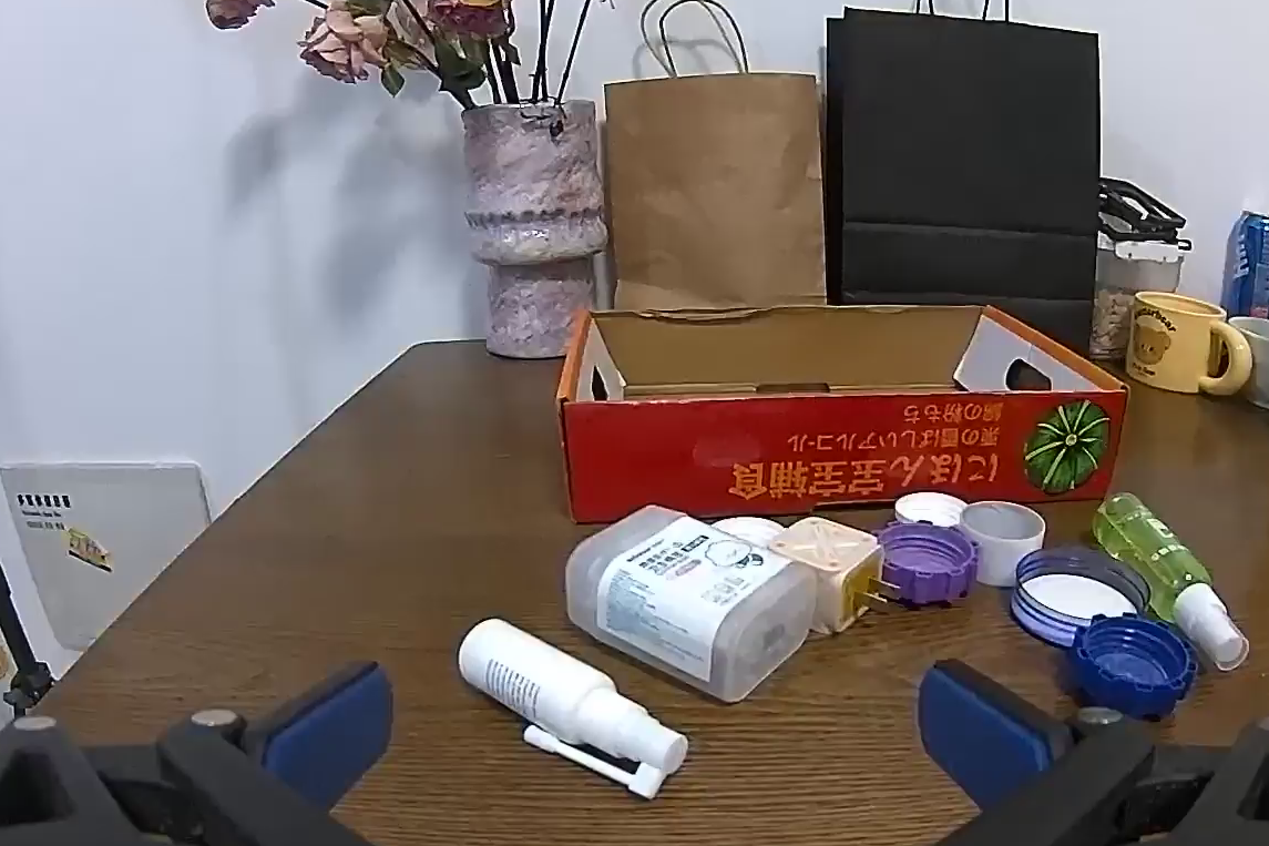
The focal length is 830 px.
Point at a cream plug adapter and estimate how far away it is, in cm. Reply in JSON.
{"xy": [830, 573], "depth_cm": 33.9}
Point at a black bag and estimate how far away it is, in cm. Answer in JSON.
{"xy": [963, 169], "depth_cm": 68.8}
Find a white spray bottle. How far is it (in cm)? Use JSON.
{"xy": [564, 706], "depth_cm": 27.9}
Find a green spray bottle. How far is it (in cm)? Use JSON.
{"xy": [1163, 573], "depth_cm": 33.3}
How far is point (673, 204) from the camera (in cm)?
77.1
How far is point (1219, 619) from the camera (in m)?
0.30
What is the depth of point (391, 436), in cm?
60.1
